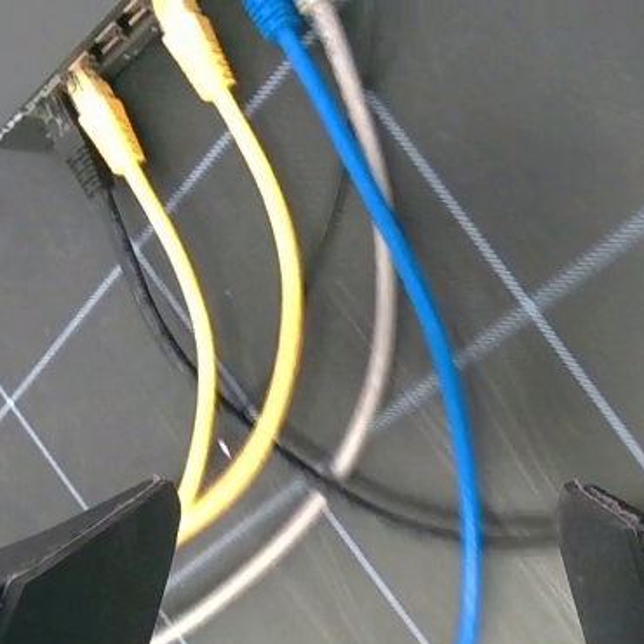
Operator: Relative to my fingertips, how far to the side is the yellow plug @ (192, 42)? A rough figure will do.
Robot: left: 55 millimetres
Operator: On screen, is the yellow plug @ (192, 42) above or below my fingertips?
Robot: above
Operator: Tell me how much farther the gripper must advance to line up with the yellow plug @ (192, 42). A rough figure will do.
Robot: 140 millimetres
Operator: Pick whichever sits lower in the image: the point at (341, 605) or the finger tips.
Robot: the point at (341, 605)
